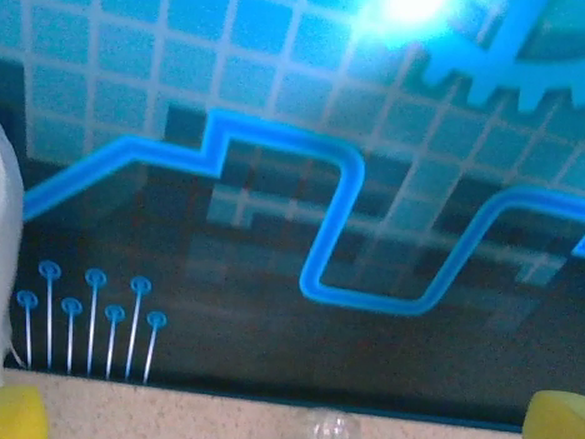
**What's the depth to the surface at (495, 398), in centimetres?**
Close to 54.7 centimetres.

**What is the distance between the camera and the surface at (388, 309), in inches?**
17.6 inches.

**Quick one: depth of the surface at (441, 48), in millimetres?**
Estimated at 305 millimetres.

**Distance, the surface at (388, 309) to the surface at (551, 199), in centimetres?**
Around 16.3 centimetres, point to point.

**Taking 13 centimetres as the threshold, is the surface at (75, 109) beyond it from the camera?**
Yes

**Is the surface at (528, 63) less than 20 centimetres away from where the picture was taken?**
No

